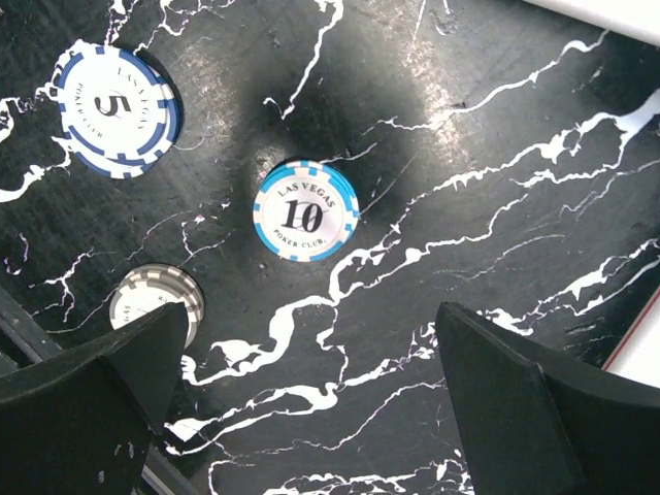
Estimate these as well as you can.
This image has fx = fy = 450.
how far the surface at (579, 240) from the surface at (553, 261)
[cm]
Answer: 1.3cm.
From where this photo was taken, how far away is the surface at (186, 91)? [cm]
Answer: 16.9cm.
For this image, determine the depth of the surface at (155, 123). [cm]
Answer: 16.5cm.
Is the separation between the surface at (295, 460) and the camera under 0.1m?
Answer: No.
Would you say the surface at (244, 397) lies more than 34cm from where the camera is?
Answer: No.
